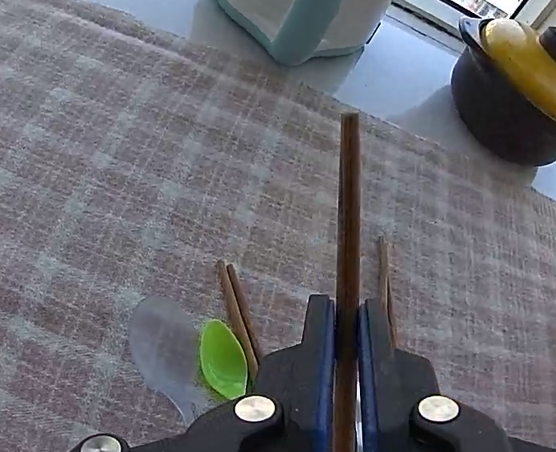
From where the picture was taken, point (317, 30) is about 345mm away.
The distance separating point (91, 260) and point (75, 170) is roughly 61mm.
The estimated distance from point (383, 133) to point (11, 2) is 337mm.
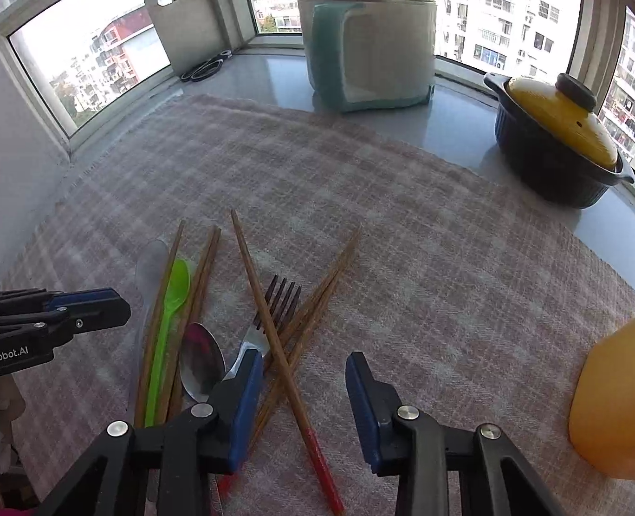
From where the picture was taken, point (280, 512) is about 117mm away.
The distance separating point (458, 64) and point (324, 470) is roughly 548mm.
The estimated distance from point (260, 297) to point (197, 92) is 435mm.
